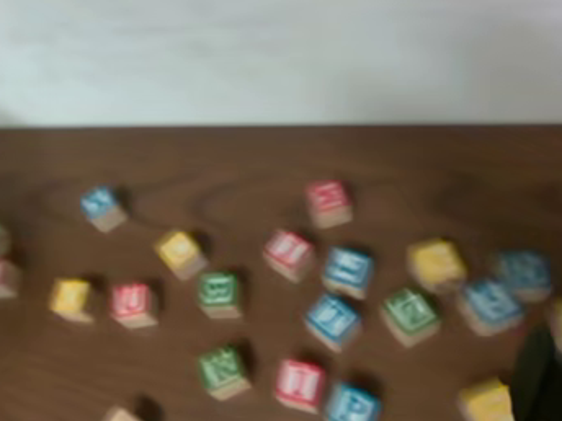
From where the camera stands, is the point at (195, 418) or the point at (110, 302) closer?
The point at (195, 418)
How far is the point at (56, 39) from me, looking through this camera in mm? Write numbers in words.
Five hundred fourteen millimetres
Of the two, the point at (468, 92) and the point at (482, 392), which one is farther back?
The point at (468, 92)
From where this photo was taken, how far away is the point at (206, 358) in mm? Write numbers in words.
Four hundred thirty-five millimetres
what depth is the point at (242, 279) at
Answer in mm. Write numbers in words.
Four hundred ninety-nine millimetres
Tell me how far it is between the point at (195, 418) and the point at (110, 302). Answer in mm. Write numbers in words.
One hundred forty-four millimetres
